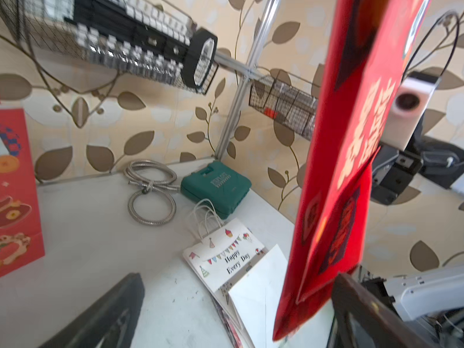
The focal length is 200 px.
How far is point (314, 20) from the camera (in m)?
0.706
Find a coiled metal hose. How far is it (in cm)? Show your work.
Location: (150, 185)
Opposite edges: (133, 194), (179, 189)
Apparent span = sqrt((179 - 133)**2 + (194 - 189)**2) = 46 px
Physical span ~ 13.5 cm
Distance = focal length * physical span / apparent span = 200 * 13.5 / 46 = 58.7 cm
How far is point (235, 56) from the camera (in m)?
0.781
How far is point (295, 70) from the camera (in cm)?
76.6
